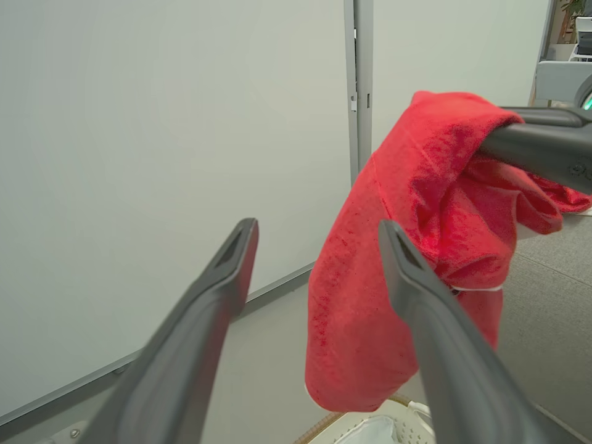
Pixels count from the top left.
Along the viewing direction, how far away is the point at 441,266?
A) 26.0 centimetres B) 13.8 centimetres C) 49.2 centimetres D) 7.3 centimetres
B
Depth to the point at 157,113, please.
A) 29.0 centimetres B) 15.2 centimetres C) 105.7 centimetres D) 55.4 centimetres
D
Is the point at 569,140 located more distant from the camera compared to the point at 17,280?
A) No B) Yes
A
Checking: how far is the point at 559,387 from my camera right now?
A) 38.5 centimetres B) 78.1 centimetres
A
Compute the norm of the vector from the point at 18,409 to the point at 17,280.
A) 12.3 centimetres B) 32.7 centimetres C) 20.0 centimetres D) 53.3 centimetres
B
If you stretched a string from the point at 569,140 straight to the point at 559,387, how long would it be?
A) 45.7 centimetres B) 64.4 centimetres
A
